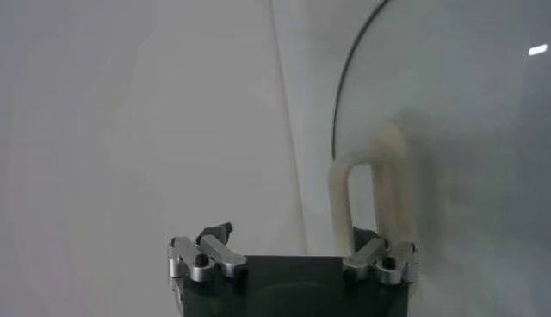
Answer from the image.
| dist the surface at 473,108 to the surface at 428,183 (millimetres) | 62 |
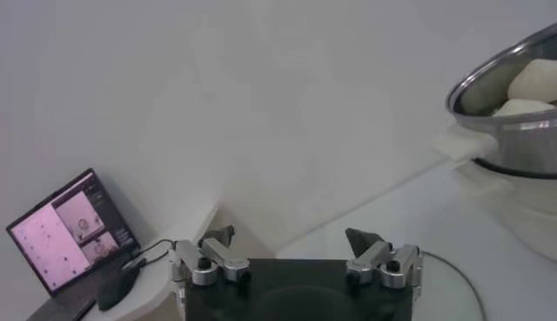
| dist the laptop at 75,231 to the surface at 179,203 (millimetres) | 305 |
